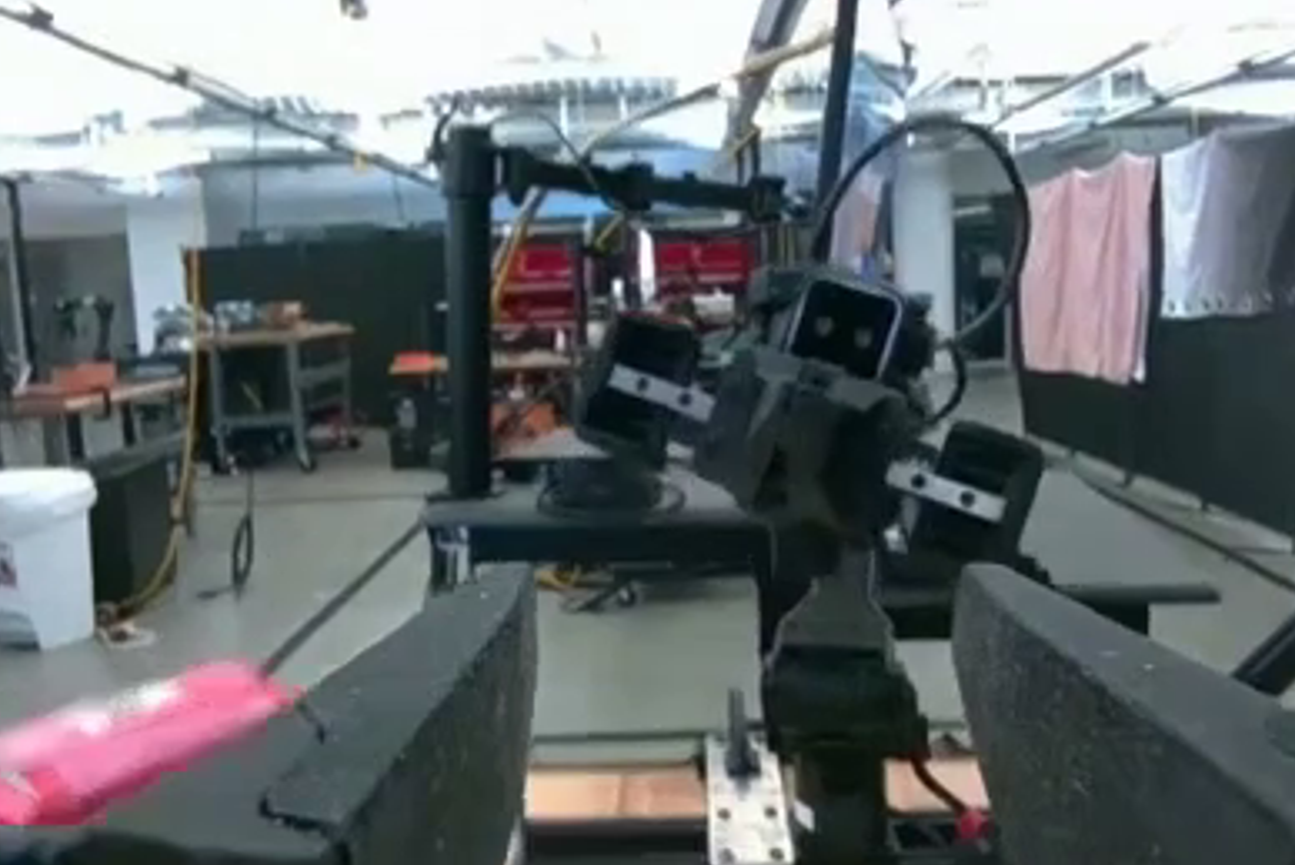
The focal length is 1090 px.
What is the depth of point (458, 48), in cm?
512.1
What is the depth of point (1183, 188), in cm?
467.8
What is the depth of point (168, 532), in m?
4.275
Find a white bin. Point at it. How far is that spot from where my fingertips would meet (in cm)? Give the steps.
Where the fingertips would meet: at (750, 610), depth ≈ 11.0 cm
White bin: at (21, 505), depth ≈ 361.6 cm
Ahead = object depth − fingertip depth = 361.6 − 11.0 = 350.6 cm
Right of the fingertips ≈ -212.7 cm
Down from the fingertips ≈ 26.7 cm
Straight-line distance = √(ahead² + right² + down²) = √(350.6² + (-212.7)² + 26.7²) = 410.9 cm
